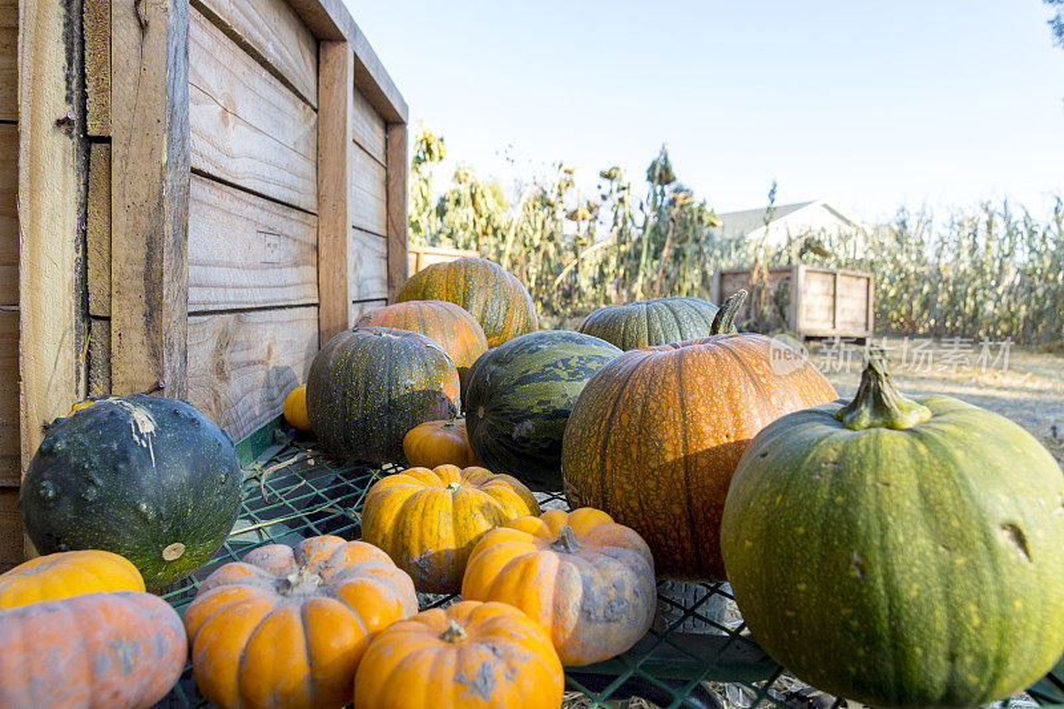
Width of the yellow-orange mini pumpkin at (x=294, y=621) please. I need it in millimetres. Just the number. 167
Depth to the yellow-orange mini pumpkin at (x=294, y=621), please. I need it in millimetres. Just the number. 563
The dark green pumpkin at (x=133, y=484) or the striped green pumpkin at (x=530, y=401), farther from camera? striped green pumpkin
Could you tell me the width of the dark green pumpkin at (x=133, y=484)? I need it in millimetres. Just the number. 172
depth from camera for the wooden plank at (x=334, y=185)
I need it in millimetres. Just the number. 1412
